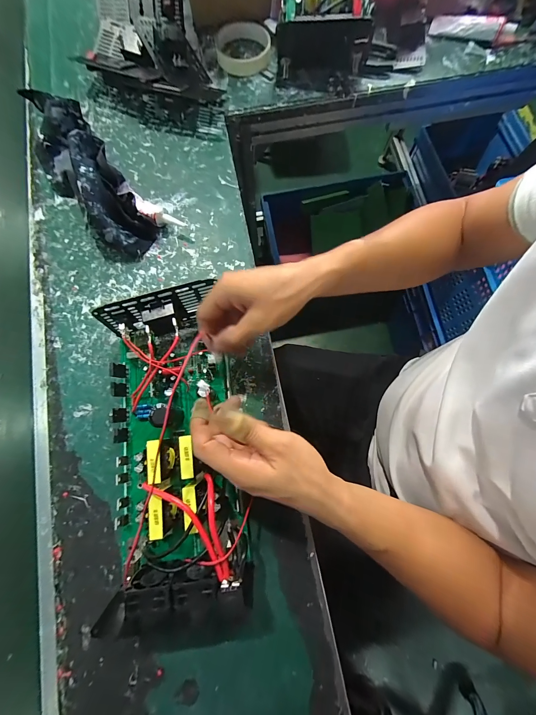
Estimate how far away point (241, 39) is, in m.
0.412
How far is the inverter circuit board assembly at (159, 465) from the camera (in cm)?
27.8
